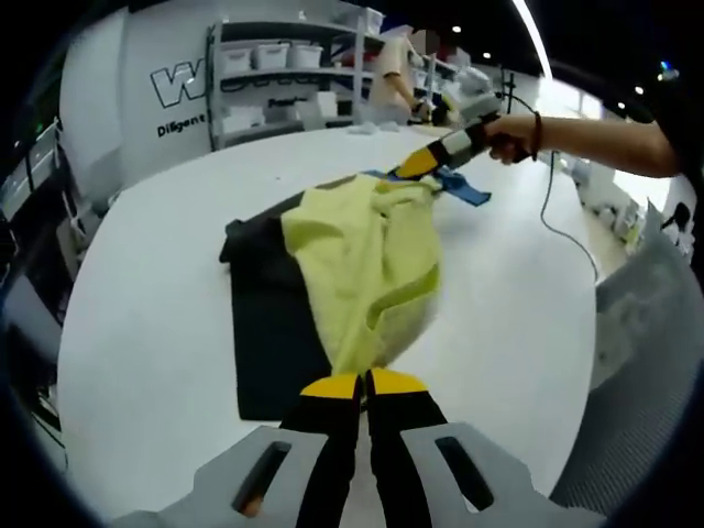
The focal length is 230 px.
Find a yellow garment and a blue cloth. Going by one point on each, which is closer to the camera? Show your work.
Yellow garment: at (360, 237), depth: about 23.4 cm
Blue cloth: at (453, 182), depth: about 43.9 cm
Compare the depths: 23.4 < 43.9
Answer: yellow garment
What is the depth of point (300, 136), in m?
0.868
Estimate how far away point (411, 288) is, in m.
0.182
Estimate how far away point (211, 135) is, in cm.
183.4
